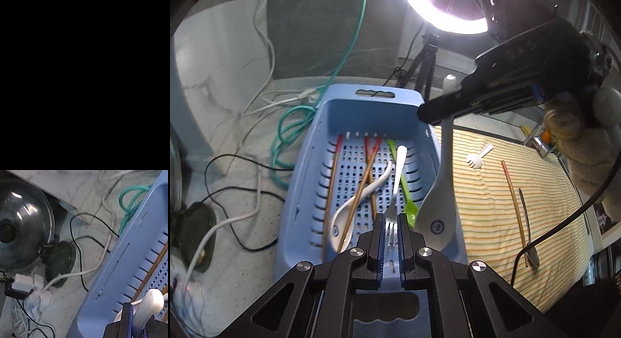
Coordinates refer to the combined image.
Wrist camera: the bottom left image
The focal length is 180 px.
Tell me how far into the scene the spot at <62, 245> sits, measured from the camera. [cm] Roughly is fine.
51 cm.
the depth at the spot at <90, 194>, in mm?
438 mm.
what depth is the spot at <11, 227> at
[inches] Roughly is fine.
19 in.
